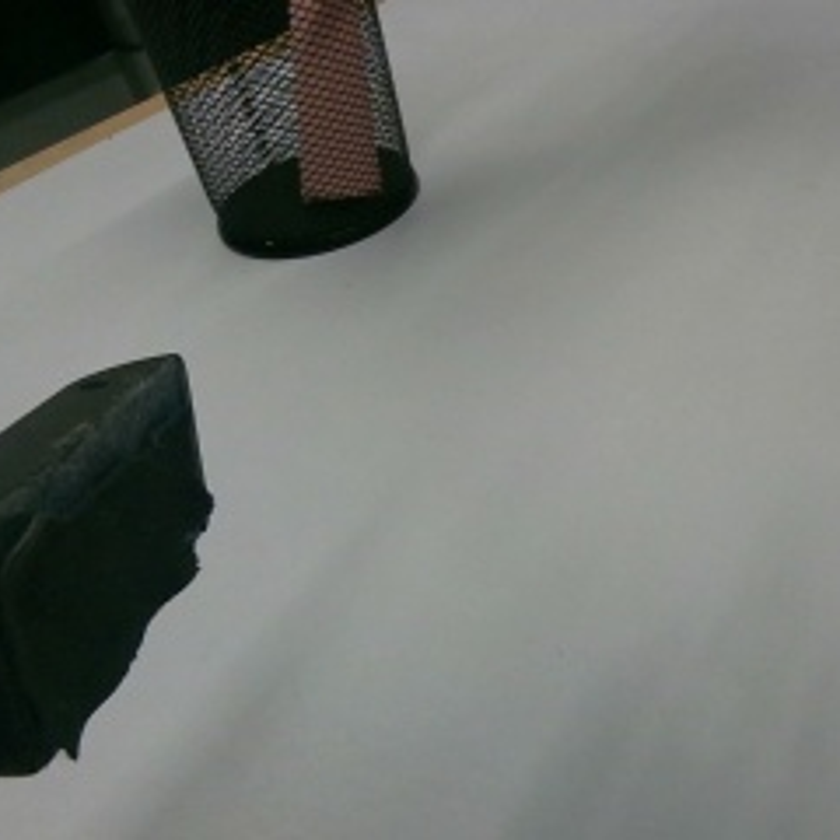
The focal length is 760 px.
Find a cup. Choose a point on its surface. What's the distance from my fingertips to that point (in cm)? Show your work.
Where the fingertips would meet: at (569, 463), depth ~ 11.2 cm
Cup: at (285, 134), depth ~ 26.5 cm
Ahead = object depth - fingertip depth = 26.5 - 11.2 = 15.3 cm
Right of the fingertips ~ -8.5 cm
Down from the fingertips ~ -10.6 cm
Distance = sqrt(ahead**2 + right**2 + down**2) = sqrt(15.3**2 + (-8.5)**2 + (-10.6)**2) = 20.5 cm
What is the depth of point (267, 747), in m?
0.144
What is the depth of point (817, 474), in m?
0.173
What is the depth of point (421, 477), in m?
0.191
